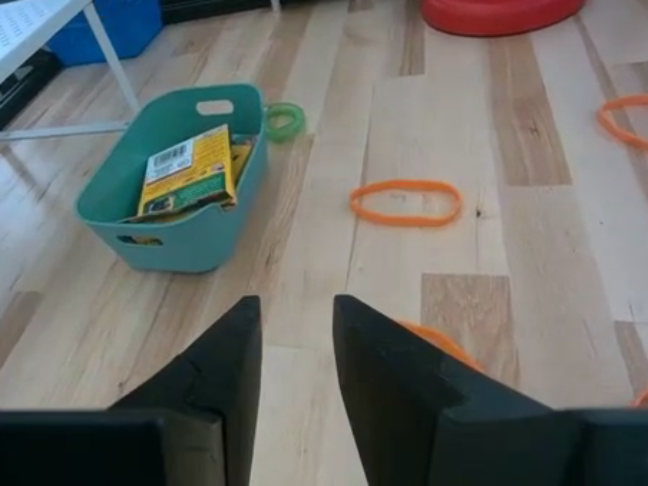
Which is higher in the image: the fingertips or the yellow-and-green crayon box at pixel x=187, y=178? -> the yellow-and-green crayon box at pixel x=187, y=178
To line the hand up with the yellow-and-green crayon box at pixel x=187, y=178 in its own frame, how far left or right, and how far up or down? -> left by 2.4 inches / down by 0.8 inches
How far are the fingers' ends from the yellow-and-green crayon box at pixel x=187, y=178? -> 9.2 inches
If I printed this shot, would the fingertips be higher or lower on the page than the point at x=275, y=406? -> higher
